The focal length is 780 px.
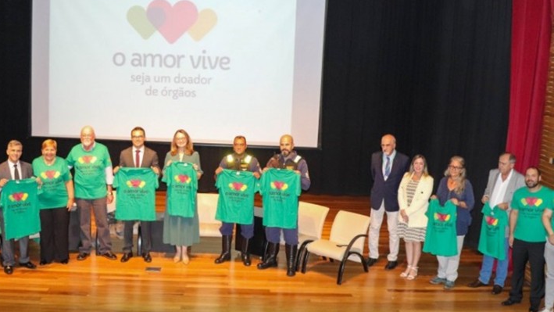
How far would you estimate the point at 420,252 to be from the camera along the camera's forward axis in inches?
352

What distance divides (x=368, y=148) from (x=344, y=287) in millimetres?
5319

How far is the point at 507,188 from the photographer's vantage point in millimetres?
8234

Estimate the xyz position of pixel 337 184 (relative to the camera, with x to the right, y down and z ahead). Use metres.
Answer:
(1.06, 0.49, 13.60)

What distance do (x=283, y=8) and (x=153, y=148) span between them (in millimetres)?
3183

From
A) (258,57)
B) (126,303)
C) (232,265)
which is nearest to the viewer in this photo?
(126,303)

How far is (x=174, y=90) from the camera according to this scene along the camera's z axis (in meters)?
12.5

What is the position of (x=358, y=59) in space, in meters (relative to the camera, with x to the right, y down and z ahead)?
(1.37, -1.63, 13.24)

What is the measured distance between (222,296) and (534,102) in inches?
159

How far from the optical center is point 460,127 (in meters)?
11.1

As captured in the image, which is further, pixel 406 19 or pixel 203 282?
pixel 406 19

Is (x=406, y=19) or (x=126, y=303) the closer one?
(x=126, y=303)

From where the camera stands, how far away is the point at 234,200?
9.05 meters

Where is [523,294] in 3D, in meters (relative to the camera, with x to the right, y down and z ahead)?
(2.66, 1.50, 8.48)

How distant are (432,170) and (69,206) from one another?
18.6ft

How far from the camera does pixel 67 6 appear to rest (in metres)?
12.4

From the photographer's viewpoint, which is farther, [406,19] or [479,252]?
[406,19]

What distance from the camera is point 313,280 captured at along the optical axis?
8.70 metres

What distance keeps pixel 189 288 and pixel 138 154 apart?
70.1 inches

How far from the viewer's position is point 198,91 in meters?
12.5

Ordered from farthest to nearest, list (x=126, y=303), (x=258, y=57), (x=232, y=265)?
(x=258, y=57) → (x=232, y=265) → (x=126, y=303)

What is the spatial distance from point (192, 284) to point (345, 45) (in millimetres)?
6141

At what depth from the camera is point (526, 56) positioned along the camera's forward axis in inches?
347
